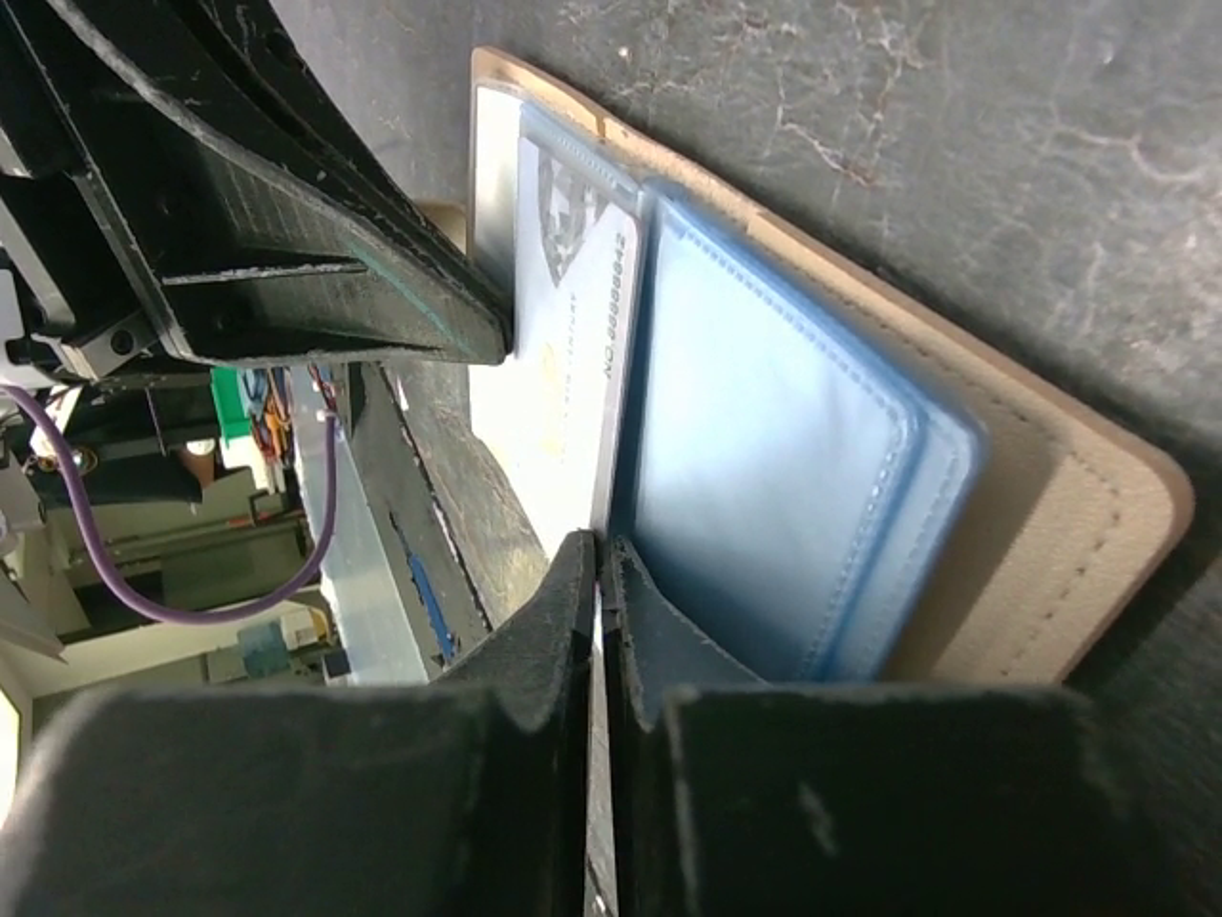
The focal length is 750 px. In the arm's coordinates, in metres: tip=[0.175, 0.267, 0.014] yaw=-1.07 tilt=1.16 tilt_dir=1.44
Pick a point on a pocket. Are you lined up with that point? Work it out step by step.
Pocket: pixel (764, 421)
Going straight down, the gripper lands at: (634, 540)
Offset right in the image ≈ 0.048 m
Offset up in the image ≈ 0.038 m
Image right, in the arm's axes = (cos(yaw), sin(yaw)) = (cos(-1.07), sin(-1.07)) = (0.480, -0.877)
Image up, in the arm's axes = (-sin(yaw), cos(yaw)) = (0.877, 0.480)
Move = offset right · image right + offset up · image up = 0.048 · (0.480, -0.877) + 0.038 · (0.877, 0.480) = (0.056, -0.024) m
Target = tip + move = (0.175, 0.267) + (0.056, -0.024) = (0.231, 0.243) m
Distance to move = √(0.056² + (-0.024)²) = 0.061 m
Lined up (within 0.02 m)? 0.061 ≥ 0.02, so no
